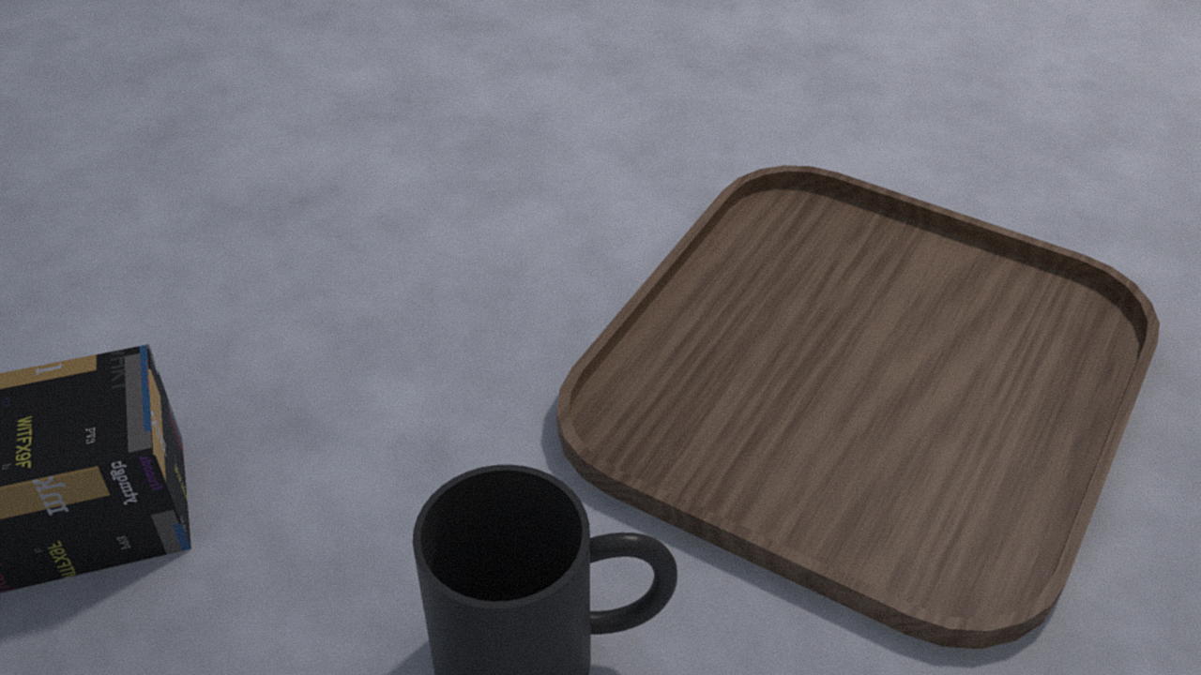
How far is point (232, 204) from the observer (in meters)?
0.767

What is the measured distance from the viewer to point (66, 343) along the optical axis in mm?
679

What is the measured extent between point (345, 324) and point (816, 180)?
30.4cm

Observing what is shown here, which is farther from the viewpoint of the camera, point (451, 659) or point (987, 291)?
point (987, 291)

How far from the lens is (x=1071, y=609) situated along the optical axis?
1.835 feet

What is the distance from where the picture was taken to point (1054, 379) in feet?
2.160

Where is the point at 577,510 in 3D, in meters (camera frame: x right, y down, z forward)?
(-0.009, 0.068, 0.483)

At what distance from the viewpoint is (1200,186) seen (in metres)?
0.785

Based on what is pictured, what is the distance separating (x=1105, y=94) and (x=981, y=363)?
0.304m

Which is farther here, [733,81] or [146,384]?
[733,81]

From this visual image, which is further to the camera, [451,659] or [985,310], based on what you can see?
[985,310]

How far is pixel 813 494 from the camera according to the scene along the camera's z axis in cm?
60.2

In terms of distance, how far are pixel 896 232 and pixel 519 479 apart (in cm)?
34.7

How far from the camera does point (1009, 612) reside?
21.83 inches

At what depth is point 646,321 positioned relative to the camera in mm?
689

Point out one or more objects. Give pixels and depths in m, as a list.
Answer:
- mug [515, 558]: 0.539 m

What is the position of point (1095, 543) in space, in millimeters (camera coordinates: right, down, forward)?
(235, 98, 586)

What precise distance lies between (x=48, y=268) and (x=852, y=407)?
0.469m
